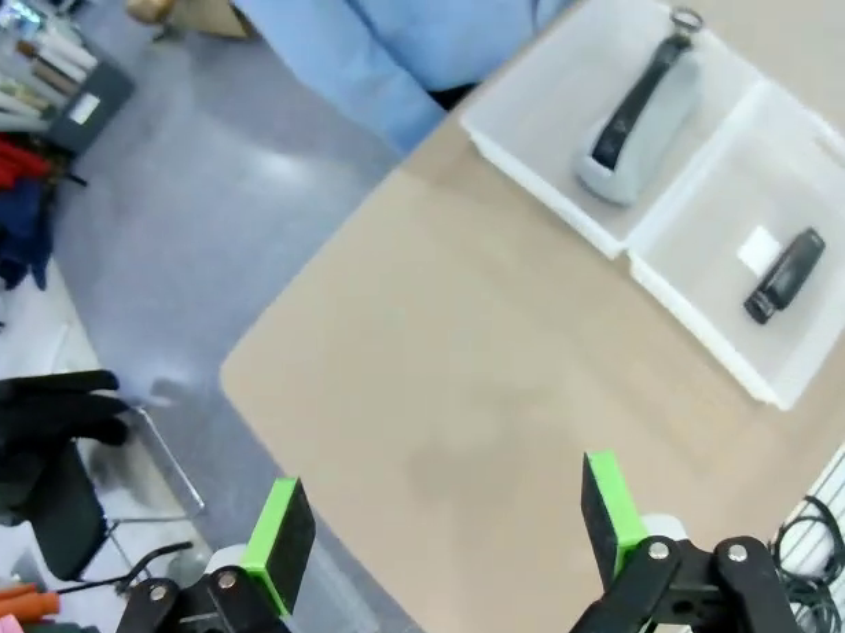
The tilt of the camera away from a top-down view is 18 degrees.
